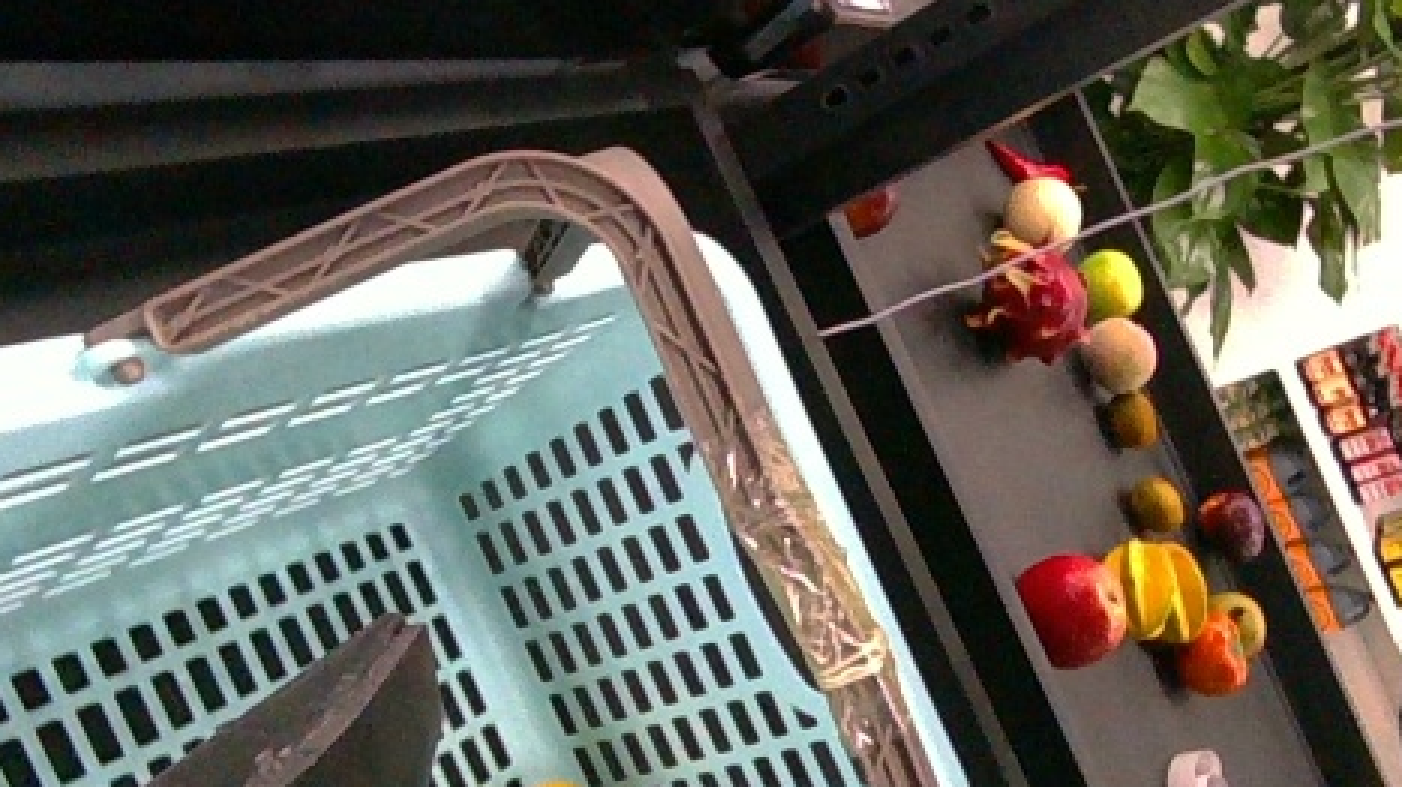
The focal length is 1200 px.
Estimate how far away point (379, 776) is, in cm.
9.1
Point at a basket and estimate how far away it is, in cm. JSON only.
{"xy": [94, 563], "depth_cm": 41.1}
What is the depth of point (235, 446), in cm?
36.1
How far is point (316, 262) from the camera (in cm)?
25.6
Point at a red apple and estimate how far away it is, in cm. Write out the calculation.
Pixel: (1076, 596)
Endpoints: (1051, 556), (1101, 655)
Size in pixels = √((1101 - 1051)² + (655 - 556)²) = 111 px
Real size ≈ 9.2 cm
Distance = focal length · real size / size in pixels = 1200 · 9.2 / 111 = 99.5 cm
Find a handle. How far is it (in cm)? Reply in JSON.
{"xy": [607, 190], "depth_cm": 25.6}
